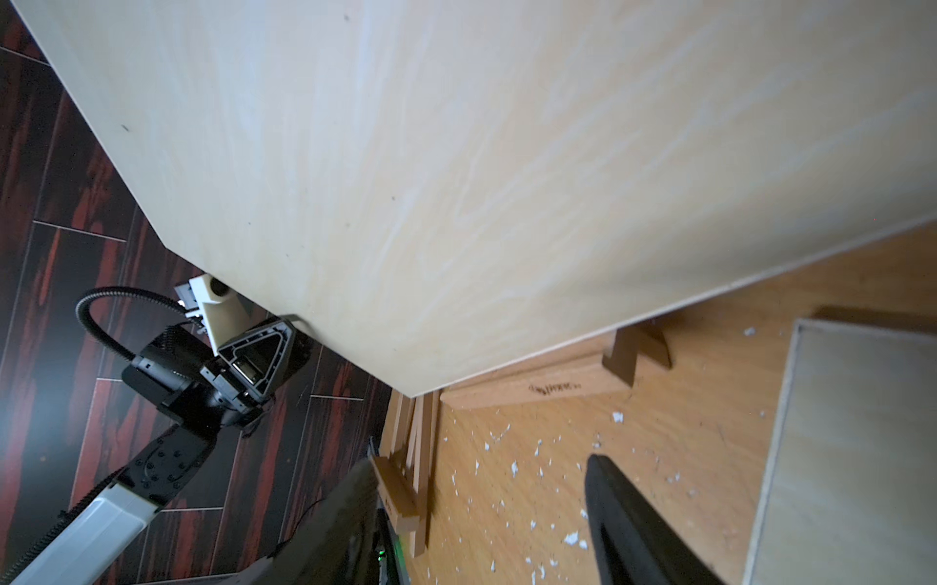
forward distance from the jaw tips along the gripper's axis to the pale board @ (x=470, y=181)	0.059 m.
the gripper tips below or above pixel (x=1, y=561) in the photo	Above.
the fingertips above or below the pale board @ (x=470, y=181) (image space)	Below.
